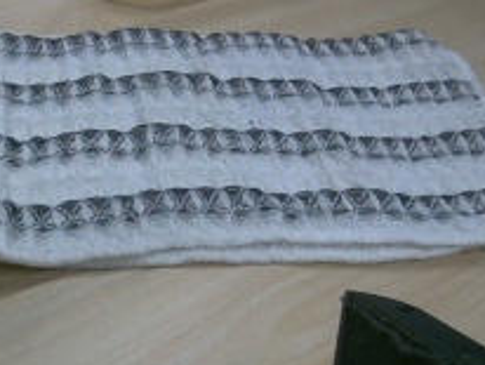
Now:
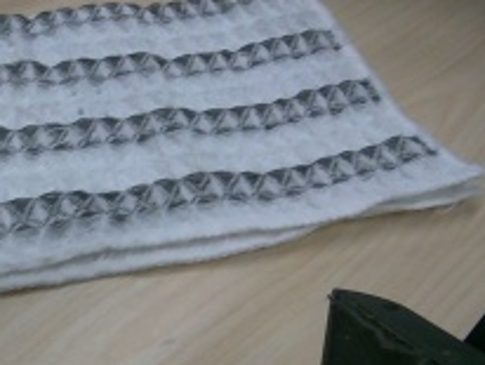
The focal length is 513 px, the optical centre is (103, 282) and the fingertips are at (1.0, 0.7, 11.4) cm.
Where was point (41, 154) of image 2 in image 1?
[219, 153]
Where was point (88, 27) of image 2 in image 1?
[254, 51]
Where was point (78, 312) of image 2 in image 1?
[255, 288]
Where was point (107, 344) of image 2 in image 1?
[281, 319]
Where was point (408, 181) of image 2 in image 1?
out of view
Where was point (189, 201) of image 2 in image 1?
[351, 210]
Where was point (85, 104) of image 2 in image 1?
[255, 117]
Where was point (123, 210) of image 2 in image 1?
[294, 210]
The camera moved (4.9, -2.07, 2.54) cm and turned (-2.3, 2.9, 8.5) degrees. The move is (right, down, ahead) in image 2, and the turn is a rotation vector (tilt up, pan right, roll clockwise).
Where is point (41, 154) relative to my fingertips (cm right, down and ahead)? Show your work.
Match in image 1: (219, 153)
Lens distortion: small
With the camera's turn undone = (219, 153) rotated by (2.3, -2.9, -8.5) degrees = (171, 118)
Disparity in x = 171 - 41 = 130 px
Pixels from centre = 171 - 103 = 68 px
Depth = (focal length × move right - pixels from centre × move ahead) / disparity = (513 × 4.9 - 68 × 2.54) / 130 = (2513.7 - 172.72) / 130 = 2340.98 / 130 = 18.0 cm
Right of the camera = (x - centre x) × depth / focal length = (41 - 103) × 18.0 / 513 = -2.2 cm
Down from the camera = (y - centre y) × depth / focal length = (154 - 282) × 18.0 / 513 = -4.5 cm
From the fingertips = (right, down, depth) - fingertips = (-2.2, -4.5, 18.0) - (1.0, 0.7, 11.4) = (-3.2, -5.2, 6.6) cm
Between the fingers? no
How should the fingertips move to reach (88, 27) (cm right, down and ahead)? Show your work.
Match in image 1: (254, 51)
Lens distortion: small
With the camera's turn undone = (254, 51) rotated by (2.3, -2.9, -8.5) degrees = (192, 11)
Disparity in x = 192 - 88 = 104 px
Pixels from centre = 192 - 103 = 89 px
Depth = (focal length × move right - pixels from centre × move ahead) / disparity = (513 × 4.9 - 89 × 2.54) / 104 = (2513.7 - 226.06) / 104 = 2287.64 / 104 = 22.0 cm
Right of the camera = (x - centre x) × depth / focal length = (88 - 103) × 22.0 / 513 = -0.6 cm
Down from the camera = (y - centre y) × depth / focal length = (27 - 282) × 22.0 / 513 = -10.9 cm
From the fingertips = (right, down, depth) - fingertips = (-0.6, -10.9, 22.0) - (1.0, 0.7, 11.4) = (-1.6, -11.6, 10.6) cm
Between the fingers? no
